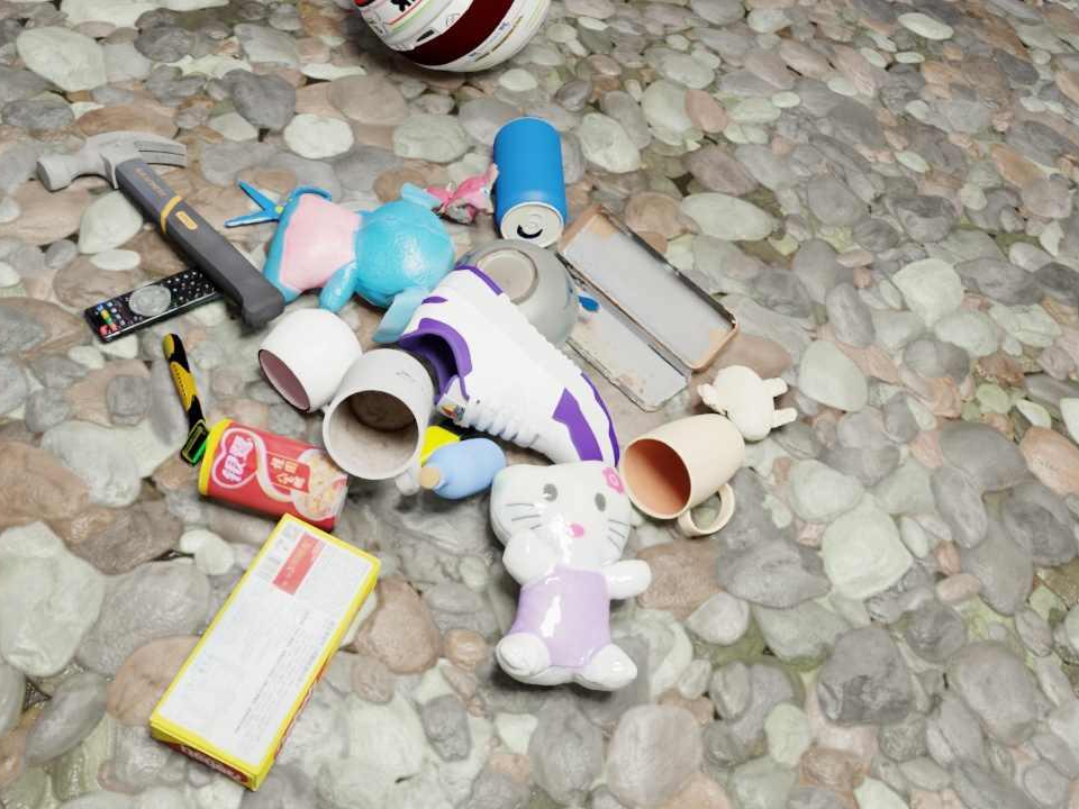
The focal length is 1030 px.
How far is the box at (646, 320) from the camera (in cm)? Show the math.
Edges: (561, 238), (710, 366)
Actual size across the view ≈ 20.9 cm
Apparent size = √((710 - 561)² + (366 - 238)²) = 196 px
Depth = focal length × actual size / apparent size = 1030 × 20.9 / 196 = 109.8 cm
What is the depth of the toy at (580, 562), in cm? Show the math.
Edges: (590, 460), (590, 689)
Actual size across the view ≈ 19.5 cm
Apparent size = 689 - 460 = 229 px
Depth = focal length × actual size / apparent size = 1030 × 19.5 / 229 = 87.7 cm
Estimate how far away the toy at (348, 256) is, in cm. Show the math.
Edges: (265, 262), (454, 262)
Actual size across the view ≈ 19.3 cm
Apparent size = 454 - 265 = 189 px
Depth = focal length × actual size / apparent size = 1030 × 19.3 / 189 = 105.2 cm
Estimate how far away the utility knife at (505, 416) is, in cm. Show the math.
Edges: (440, 395), (592, 395)
Actual size across the view ≈ 14.8 cm
Apparent size = 592 - 440 = 152 px
Depth = focal length × actual size / apparent size = 1030 × 14.8 / 152 = 100.3 cm
